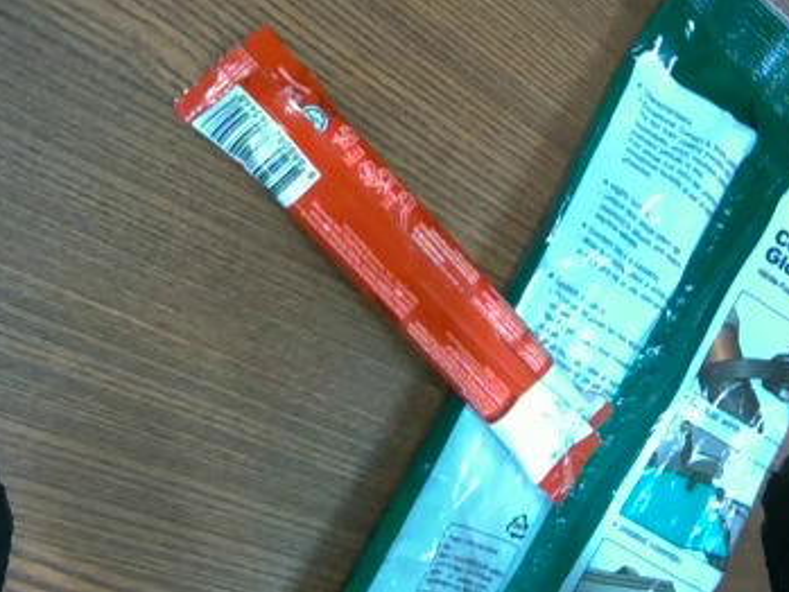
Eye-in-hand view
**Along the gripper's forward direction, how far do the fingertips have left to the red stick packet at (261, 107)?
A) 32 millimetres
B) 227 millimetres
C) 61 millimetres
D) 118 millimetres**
D)

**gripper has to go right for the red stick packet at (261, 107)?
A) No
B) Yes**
A)

